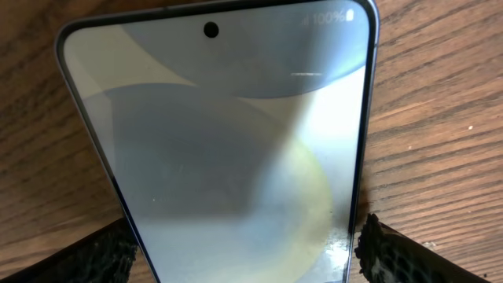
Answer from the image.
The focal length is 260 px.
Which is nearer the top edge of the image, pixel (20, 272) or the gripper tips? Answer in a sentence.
The gripper tips are nearer the top of the image than pixel (20, 272).
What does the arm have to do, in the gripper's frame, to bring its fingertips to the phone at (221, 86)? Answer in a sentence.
The phone is 1 cm to the left, 6 cm up and 0 cm back.
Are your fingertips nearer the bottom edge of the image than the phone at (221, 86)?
Yes.
